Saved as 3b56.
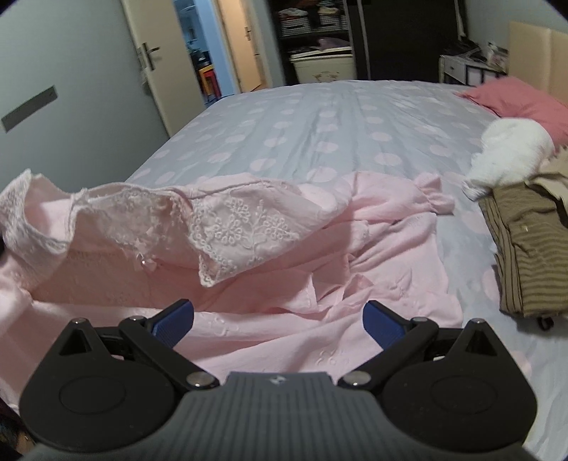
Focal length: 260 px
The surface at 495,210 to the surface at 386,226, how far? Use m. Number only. 0.252
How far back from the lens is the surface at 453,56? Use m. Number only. 1.235
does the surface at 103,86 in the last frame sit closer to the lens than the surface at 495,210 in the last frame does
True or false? False.
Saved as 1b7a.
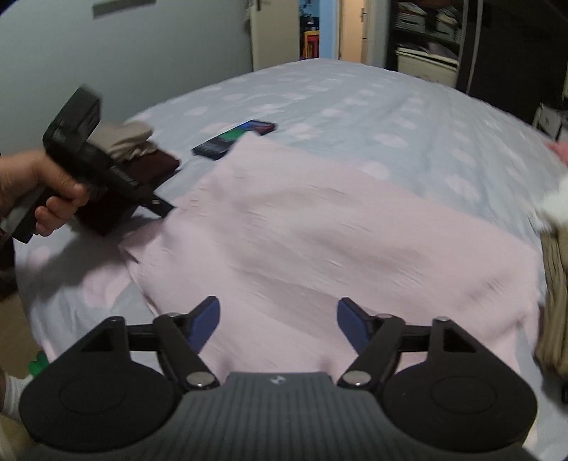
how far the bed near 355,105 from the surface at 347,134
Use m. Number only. 0.219
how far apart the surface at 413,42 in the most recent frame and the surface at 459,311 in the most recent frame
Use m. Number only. 2.470
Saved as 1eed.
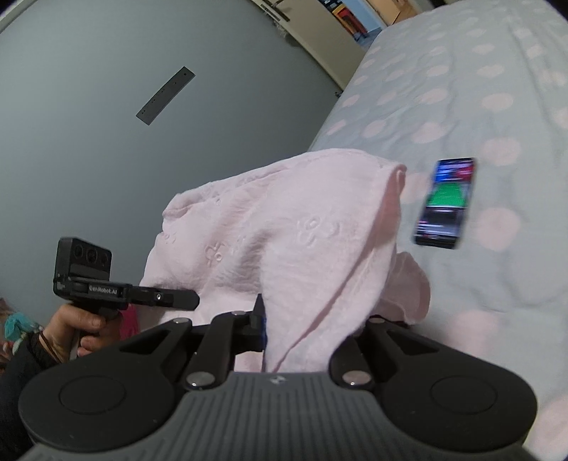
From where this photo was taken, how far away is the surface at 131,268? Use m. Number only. 1.205
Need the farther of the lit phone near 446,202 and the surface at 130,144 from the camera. surface at 130,144
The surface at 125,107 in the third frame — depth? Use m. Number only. 1.069
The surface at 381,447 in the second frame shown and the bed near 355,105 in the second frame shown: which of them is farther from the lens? bed near 355,105 in the second frame shown
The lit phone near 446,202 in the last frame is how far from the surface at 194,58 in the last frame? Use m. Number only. 1.501
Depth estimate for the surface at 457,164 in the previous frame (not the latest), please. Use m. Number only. 0.441
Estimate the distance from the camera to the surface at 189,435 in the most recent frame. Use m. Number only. 0.040
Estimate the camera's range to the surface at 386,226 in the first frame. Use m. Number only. 0.391
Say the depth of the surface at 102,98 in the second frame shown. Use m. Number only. 1.085
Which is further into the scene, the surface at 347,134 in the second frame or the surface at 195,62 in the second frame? surface at 195,62 in the second frame
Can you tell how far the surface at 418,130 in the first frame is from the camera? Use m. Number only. 0.697
